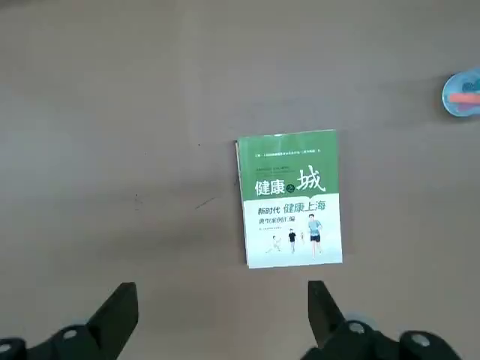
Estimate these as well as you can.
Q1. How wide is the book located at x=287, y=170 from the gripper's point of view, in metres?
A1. 0.172 m

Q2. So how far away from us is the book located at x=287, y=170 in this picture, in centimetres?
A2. 51.3 cm

